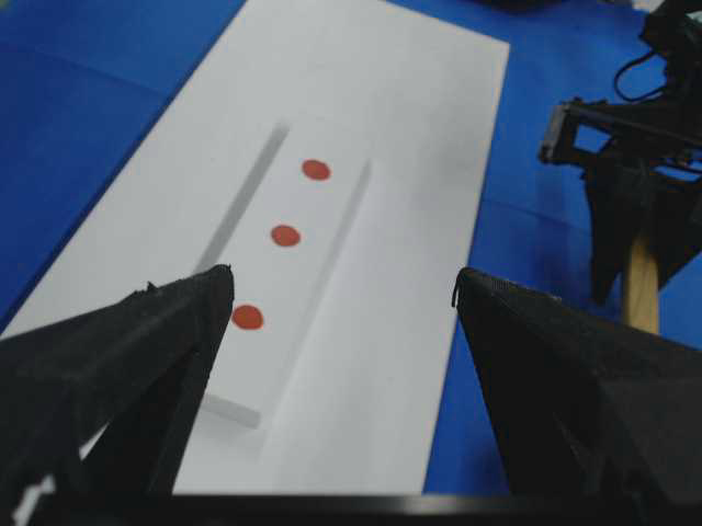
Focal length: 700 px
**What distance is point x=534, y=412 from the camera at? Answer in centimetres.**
Around 13.2 centimetres.

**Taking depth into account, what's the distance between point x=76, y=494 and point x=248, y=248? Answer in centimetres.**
Around 29.3 centimetres.

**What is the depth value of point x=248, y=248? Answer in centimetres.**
Around 38.2 centimetres.

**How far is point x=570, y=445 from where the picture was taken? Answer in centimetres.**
Around 12.6 centimetres.

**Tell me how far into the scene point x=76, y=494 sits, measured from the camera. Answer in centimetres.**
Around 9.2 centimetres.

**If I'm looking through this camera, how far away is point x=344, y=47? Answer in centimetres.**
Around 55.9 centimetres.

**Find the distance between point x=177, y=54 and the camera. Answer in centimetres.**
Around 51.7 centimetres.

